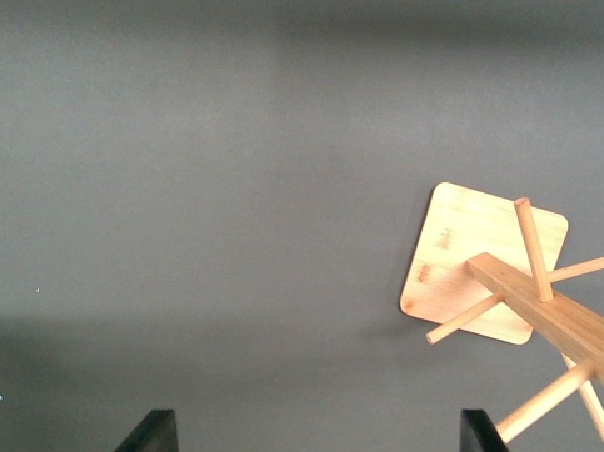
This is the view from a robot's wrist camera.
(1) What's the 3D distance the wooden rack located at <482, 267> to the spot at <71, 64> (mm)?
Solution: roughly 520 mm
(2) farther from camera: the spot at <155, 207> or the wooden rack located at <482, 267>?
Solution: the spot at <155, 207>
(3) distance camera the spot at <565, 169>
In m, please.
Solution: roughly 0.542 m
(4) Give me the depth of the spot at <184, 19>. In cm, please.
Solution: roughly 57.5 cm
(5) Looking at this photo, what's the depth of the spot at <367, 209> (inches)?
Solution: roughly 22.4 in
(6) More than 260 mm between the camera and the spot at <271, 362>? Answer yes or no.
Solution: yes
